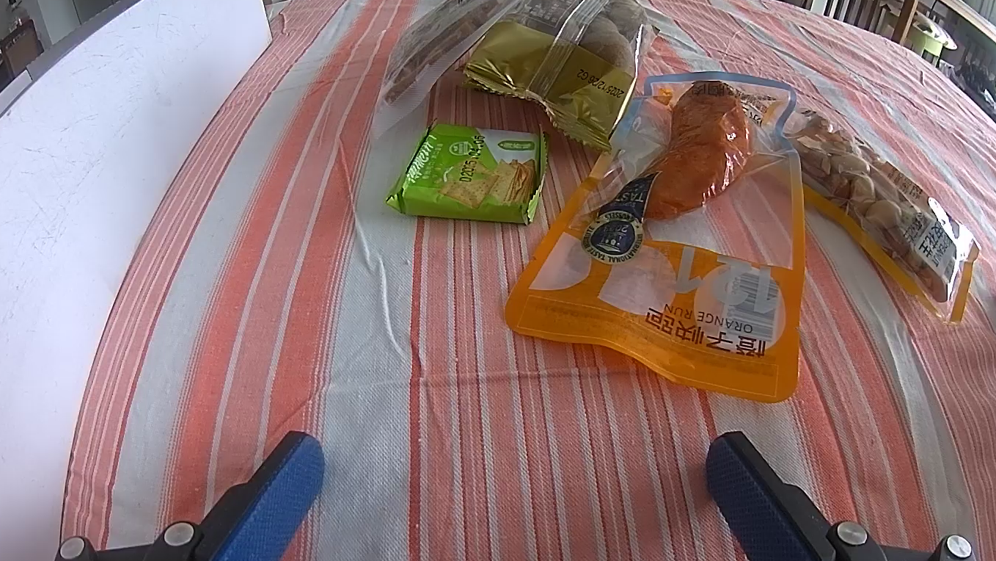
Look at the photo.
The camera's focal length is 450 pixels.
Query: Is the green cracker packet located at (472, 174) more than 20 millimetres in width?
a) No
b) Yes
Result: b
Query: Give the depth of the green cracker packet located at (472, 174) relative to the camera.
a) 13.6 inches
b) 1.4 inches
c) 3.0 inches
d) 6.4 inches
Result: d
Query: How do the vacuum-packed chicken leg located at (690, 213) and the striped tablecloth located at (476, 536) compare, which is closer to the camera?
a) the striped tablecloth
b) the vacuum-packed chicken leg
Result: a
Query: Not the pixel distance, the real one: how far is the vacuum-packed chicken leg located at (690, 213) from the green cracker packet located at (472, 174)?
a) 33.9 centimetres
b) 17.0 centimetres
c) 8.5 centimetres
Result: c
